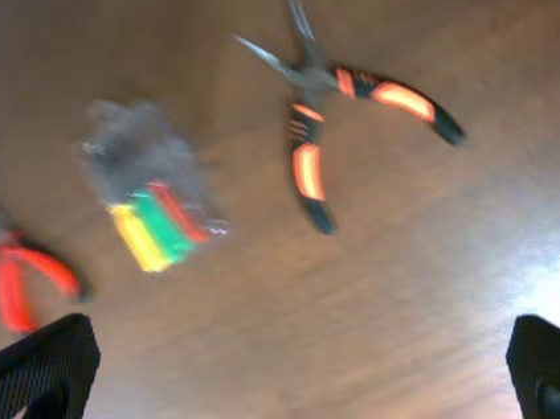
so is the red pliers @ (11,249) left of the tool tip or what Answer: yes
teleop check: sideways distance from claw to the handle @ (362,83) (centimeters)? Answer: 4.0cm to the right
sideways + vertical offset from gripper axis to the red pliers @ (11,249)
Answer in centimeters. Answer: 23.8cm to the left, 12.5cm down
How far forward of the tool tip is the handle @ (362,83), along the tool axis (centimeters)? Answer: 22.2cm
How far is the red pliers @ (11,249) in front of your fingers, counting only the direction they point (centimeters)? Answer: 21.9cm
